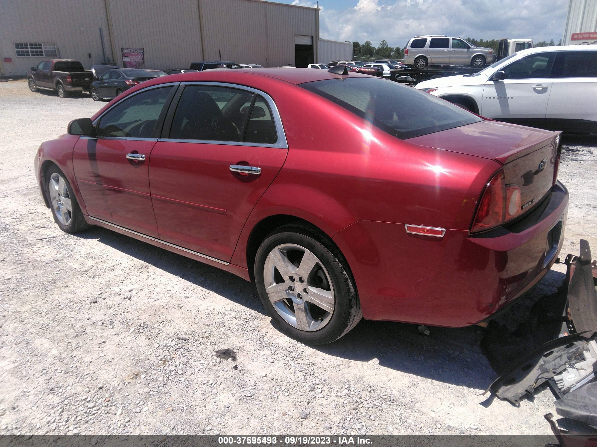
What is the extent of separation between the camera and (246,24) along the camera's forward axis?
39.0 metres

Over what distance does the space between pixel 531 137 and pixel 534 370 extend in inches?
53.5

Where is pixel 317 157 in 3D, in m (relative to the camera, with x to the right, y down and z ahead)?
(0.11, -0.39, 2.57)

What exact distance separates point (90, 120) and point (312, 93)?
2543mm

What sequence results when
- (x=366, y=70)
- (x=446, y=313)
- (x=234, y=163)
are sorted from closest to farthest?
(x=446, y=313), (x=234, y=163), (x=366, y=70)

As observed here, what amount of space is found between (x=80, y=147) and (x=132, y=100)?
804 mm

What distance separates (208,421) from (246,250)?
3.72 feet

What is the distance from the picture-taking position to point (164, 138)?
3.50 m

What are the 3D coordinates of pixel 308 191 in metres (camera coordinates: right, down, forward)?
(0.06, -0.19, 2.57)

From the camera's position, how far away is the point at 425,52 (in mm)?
23406

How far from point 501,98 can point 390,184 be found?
25.2 ft

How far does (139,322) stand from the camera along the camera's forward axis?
3207mm

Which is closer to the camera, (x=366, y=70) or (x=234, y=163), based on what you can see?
(x=234, y=163)

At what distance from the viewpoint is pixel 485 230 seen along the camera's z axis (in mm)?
2164

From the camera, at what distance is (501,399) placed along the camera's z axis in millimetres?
2357

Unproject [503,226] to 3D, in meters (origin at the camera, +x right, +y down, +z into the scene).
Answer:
(1.05, 0.01, 2.25)

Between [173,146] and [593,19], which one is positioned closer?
[173,146]

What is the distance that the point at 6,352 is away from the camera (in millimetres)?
2875

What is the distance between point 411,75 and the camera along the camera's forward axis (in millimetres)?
13164

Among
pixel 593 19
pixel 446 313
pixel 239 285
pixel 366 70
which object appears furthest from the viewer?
pixel 366 70

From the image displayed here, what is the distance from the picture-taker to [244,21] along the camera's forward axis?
38.8m

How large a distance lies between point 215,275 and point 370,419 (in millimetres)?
2069

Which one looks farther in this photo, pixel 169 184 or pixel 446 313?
pixel 169 184
